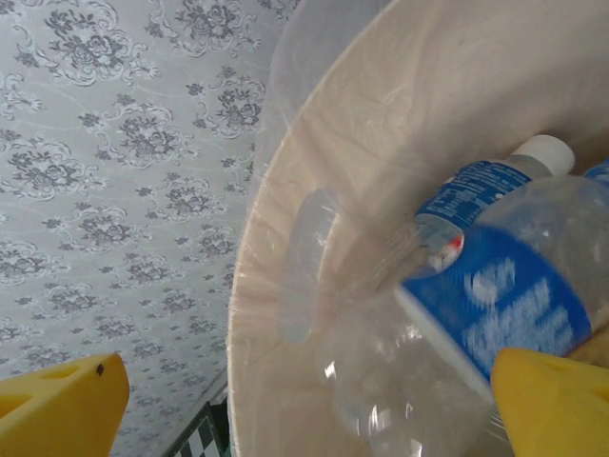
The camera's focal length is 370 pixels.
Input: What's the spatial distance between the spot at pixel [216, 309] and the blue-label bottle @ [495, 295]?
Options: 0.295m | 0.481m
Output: 0.481m
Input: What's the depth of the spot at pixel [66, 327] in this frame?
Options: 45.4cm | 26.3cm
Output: 45.4cm
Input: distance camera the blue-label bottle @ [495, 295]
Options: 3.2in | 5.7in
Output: 5.7in
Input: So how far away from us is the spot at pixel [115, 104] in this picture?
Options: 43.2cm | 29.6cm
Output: 29.6cm
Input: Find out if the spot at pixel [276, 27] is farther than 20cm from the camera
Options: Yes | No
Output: Yes
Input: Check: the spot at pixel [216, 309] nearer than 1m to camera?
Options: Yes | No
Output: Yes
